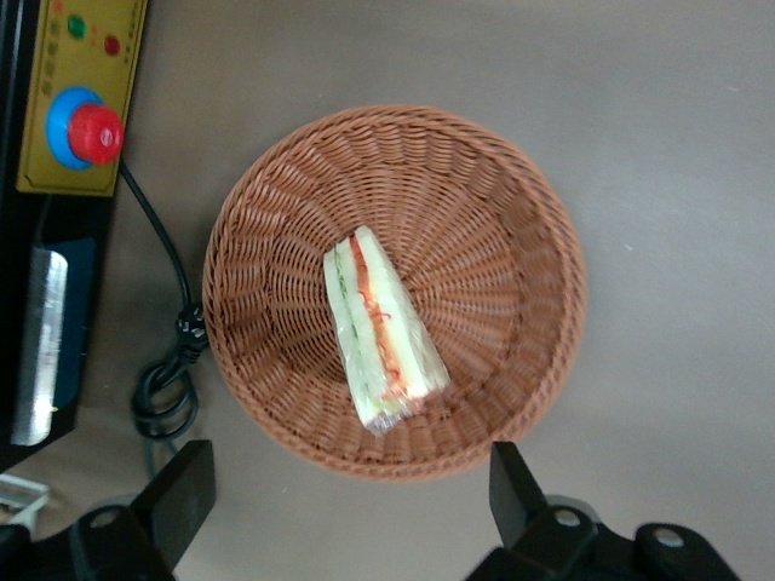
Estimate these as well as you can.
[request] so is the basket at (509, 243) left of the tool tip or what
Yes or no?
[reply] No
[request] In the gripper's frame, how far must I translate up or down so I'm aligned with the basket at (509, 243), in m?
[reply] Up by 0.058 meters
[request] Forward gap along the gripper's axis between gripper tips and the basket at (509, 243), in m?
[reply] Approximately 0.235 meters
